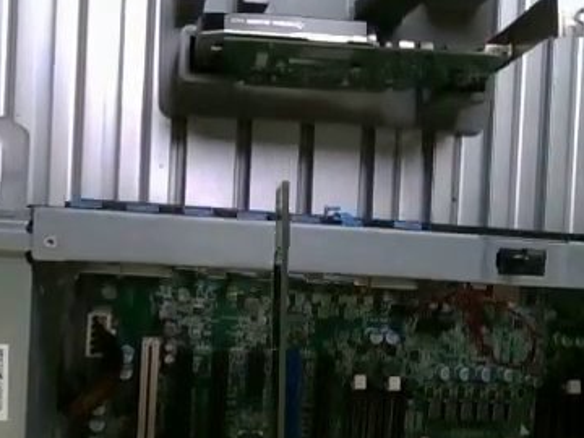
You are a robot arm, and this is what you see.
- camera range to point column 482, row 42: 0.43 m
- camera distance difference point column 420, row 221 vs point column 143, row 333: 0.07 m
- more distant: point column 526, row 81 or point column 65, row 240: Point column 526, row 81
- shallower of point column 450, row 203 and point column 184, row 409: Point column 184, row 409
- Distance (point column 65, row 240, point column 420, row 221): 0.27 m
